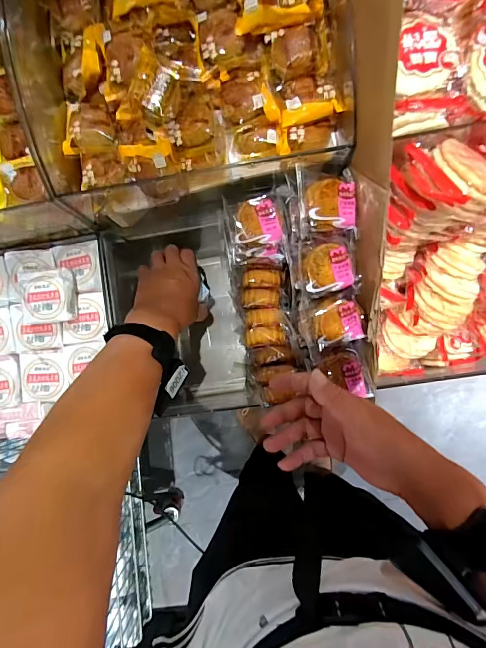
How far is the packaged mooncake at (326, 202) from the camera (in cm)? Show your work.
Edges: (326, 175), (326, 233)
Physical span ≈ 5.9 cm
Apparent span = 233 − 175 = 58 px
Focal length ≈ 380 px
Distance from the camera = focal length × physical span / apparent span = 380 × 5.9 / 58 = 38.7 cm
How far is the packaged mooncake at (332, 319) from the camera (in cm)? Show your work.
Edges: (299, 330), (363, 313)
Physical span ≈ 7.5 cm
Apparent span = √((363 − 299)² + (330 − 313)²) = 66 px
Distance from the camera = focal length × physical span / apparent span = 380 × 7.5 / 66 = 43.2 cm
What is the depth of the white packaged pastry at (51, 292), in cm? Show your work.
Edges: (20, 295), (77, 295)
Physical span ≈ 6.9 cm
Apparent span = 77 − 20 = 57 px
Distance from the camera = focal length × physical span / apparent span = 380 × 6.9 / 57 = 46.0 cm
